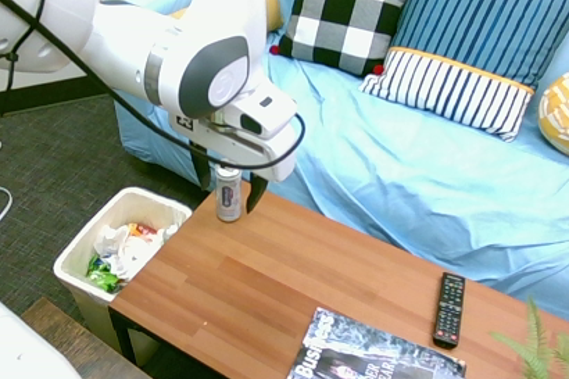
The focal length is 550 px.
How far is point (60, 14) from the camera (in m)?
0.36
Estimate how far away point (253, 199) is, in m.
0.81
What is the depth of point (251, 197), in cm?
80.5
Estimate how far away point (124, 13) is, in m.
0.60
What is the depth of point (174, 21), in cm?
59.6
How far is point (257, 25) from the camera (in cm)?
62.0
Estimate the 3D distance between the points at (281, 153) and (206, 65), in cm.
18.2
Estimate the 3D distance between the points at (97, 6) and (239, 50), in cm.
23.2
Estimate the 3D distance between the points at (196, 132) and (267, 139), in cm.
13.5
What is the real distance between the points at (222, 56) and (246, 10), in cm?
6.9
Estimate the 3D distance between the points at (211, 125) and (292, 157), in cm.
12.1
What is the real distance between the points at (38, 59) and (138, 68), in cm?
22.3
